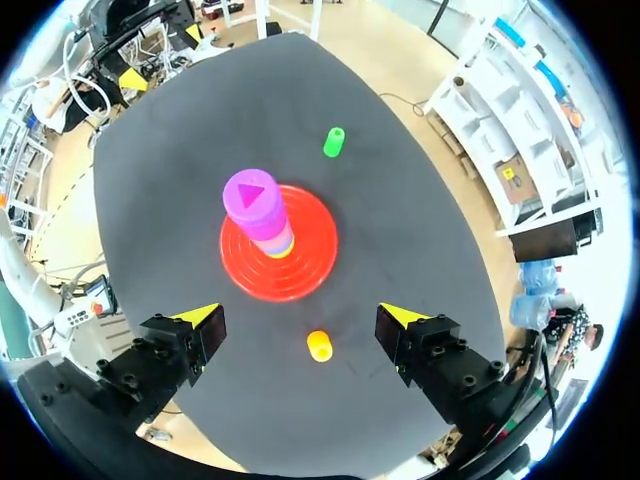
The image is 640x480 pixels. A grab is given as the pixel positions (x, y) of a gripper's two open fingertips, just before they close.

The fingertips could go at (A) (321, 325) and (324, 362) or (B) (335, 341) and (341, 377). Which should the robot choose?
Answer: A

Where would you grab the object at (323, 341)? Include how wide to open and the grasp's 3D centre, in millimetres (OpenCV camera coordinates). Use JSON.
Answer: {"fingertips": [[302, 349], [336, 339]], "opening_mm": 50, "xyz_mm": [16, 154, 265]}

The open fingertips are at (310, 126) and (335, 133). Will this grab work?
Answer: No

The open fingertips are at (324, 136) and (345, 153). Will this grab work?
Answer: Yes

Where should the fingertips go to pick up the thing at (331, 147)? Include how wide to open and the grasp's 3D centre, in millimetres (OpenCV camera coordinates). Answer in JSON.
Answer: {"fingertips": [[320, 141], [346, 149]], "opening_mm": 44, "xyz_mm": [41, -144, 320]}

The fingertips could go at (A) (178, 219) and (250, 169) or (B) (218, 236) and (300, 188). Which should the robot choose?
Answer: B

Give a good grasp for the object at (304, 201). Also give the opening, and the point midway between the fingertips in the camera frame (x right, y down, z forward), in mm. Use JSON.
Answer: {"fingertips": [[216, 218], [283, 173]], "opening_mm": 69, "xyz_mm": [-49, -32, 172]}

